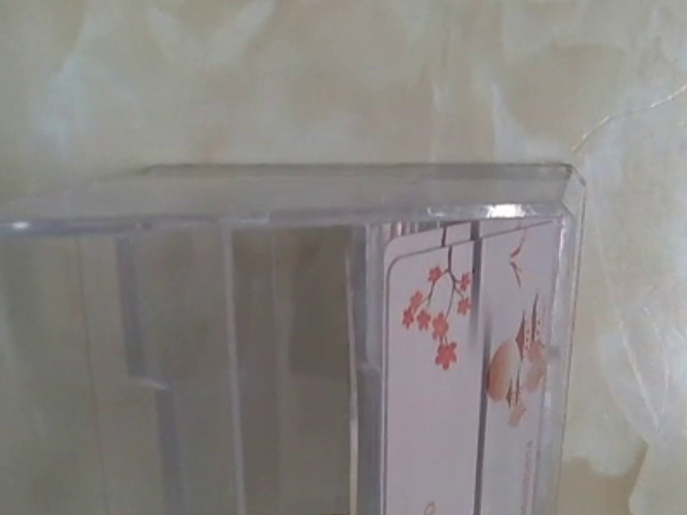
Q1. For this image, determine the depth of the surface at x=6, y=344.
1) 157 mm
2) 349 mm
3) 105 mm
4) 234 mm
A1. 1)

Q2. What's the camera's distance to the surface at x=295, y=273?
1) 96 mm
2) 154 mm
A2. 2)

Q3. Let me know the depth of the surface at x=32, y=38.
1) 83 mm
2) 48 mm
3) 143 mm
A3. 3)

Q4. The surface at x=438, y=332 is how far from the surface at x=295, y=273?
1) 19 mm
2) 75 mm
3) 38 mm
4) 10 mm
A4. 3)

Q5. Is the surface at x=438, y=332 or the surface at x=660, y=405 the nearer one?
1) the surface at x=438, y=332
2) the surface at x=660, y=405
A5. 1)

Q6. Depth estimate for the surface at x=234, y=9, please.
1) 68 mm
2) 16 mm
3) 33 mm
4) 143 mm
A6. 4)

